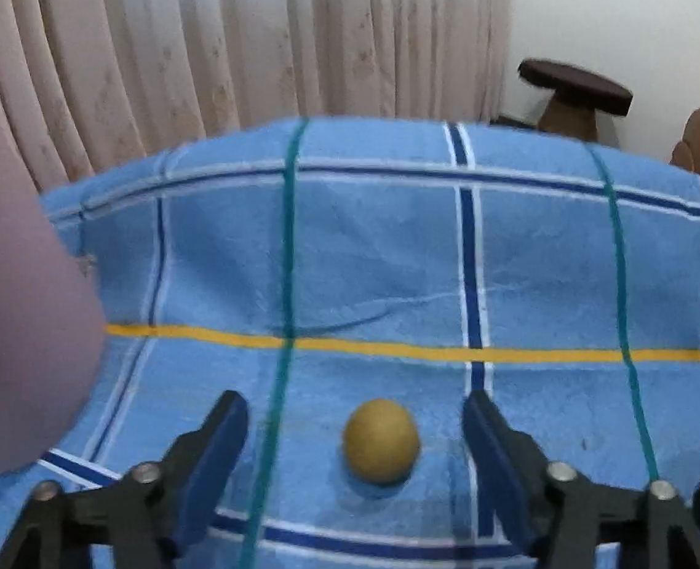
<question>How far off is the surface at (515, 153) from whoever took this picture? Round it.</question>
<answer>16 cm</answer>
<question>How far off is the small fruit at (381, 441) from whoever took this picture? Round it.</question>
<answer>11 cm</answer>
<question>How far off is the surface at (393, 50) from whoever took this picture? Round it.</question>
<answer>113 cm</answer>
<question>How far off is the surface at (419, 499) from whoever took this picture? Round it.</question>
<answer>11 cm</answer>
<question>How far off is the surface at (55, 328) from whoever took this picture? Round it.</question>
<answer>13 cm</answer>
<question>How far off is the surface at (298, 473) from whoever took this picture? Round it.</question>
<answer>12 cm</answer>
